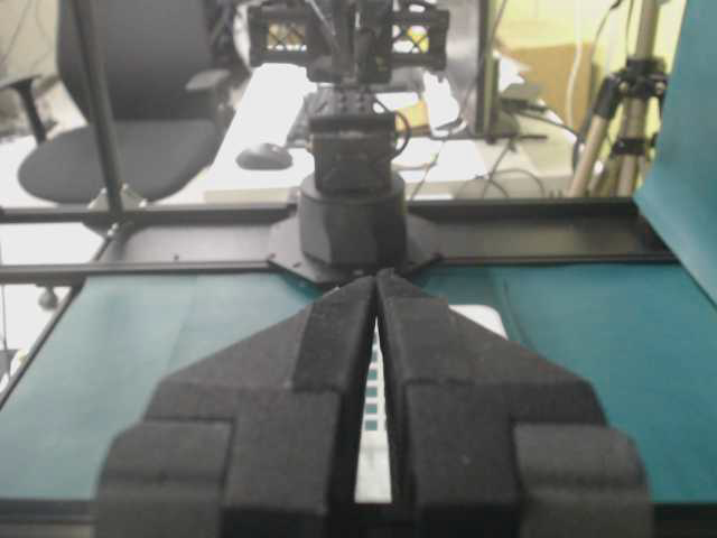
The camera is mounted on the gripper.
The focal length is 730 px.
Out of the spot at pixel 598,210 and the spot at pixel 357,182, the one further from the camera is the spot at pixel 598,210.
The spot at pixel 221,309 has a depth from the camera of 0.72 m.
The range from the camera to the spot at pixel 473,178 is 1.26 m.
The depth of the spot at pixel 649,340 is 0.68 m.
